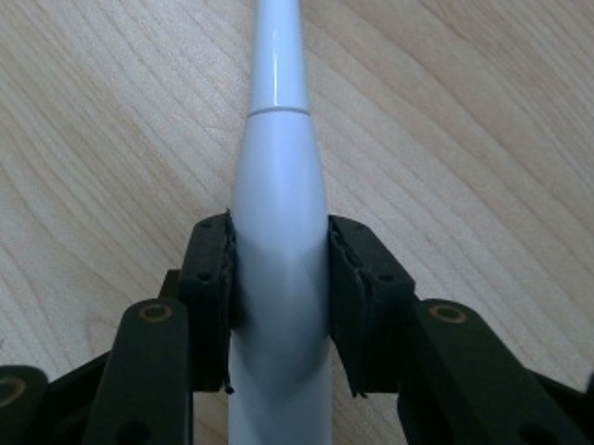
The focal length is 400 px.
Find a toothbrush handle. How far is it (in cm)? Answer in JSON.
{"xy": [279, 214], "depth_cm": 8.8}
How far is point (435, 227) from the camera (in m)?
0.111
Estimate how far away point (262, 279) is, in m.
0.088
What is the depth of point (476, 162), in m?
0.111
